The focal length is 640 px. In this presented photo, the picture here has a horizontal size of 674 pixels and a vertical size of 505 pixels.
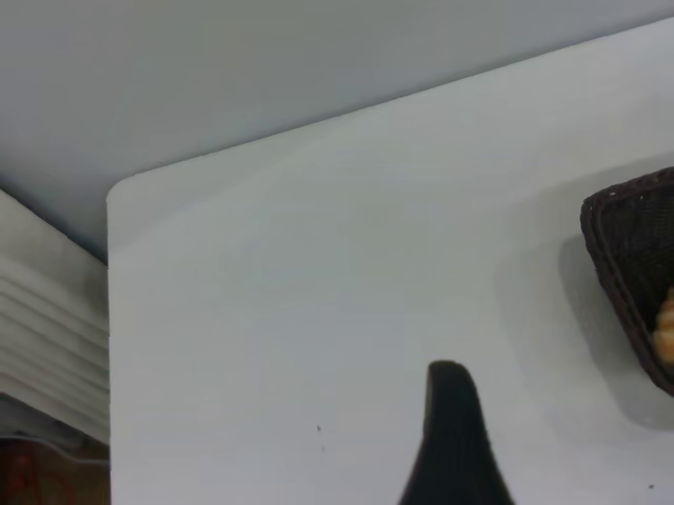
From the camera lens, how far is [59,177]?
80.9cm

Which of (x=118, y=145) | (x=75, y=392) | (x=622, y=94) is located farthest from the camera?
(x=75, y=392)

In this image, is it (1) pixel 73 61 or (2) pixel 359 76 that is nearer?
(1) pixel 73 61

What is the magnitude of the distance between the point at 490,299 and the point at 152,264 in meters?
0.39

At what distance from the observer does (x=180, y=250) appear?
0.76 meters

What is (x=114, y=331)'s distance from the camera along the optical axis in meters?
0.72

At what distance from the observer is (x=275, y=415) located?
64.5 centimetres

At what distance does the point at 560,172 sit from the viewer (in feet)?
2.30

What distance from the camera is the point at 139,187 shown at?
2.665ft

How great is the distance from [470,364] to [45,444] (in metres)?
1.26

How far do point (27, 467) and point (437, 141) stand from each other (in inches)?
51.75

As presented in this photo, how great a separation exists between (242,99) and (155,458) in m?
0.41

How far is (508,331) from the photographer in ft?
2.09

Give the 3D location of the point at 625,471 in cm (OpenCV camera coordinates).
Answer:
(24.3, 18.3, 56.3)

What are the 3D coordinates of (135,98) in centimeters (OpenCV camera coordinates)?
(-23.2, -18.1, 72.4)

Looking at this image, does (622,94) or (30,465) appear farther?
(30,465)

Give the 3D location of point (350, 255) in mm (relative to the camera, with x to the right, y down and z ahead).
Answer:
(7, -6, 707)

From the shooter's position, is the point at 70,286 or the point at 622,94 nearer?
the point at 622,94

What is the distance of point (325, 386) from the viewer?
647mm

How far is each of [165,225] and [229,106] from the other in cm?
16.1

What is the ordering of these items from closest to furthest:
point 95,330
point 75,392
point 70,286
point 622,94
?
1. point 622,94
2. point 70,286
3. point 95,330
4. point 75,392

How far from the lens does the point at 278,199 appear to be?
2.495 feet

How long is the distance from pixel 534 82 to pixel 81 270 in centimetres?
64.3
